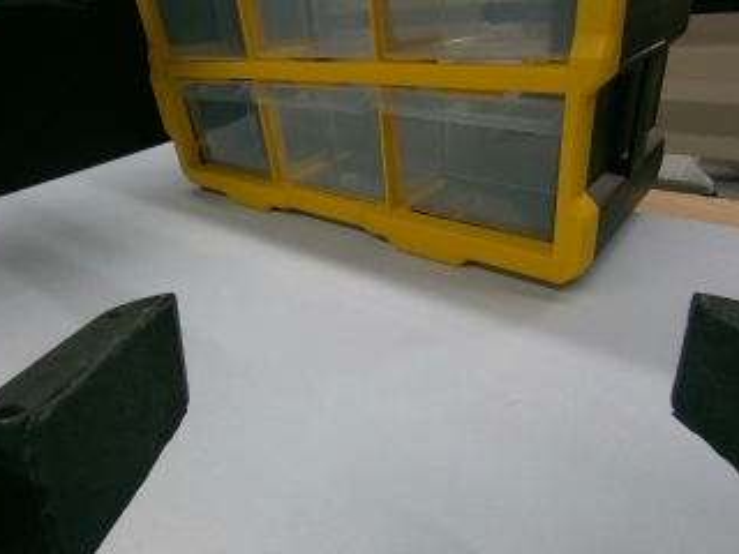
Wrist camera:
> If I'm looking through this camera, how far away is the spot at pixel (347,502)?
18.4 centimeters.
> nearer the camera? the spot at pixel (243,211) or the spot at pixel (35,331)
The spot at pixel (35,331).
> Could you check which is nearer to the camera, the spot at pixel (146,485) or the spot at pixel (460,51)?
The spot at pixel (146,485).
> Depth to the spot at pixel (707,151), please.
109.7 centimeters.
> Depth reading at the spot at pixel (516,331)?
25.5 centimeters.
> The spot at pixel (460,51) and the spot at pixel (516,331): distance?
15.0 centimeters.
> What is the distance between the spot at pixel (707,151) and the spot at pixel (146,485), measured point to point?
128.7 centimeters.
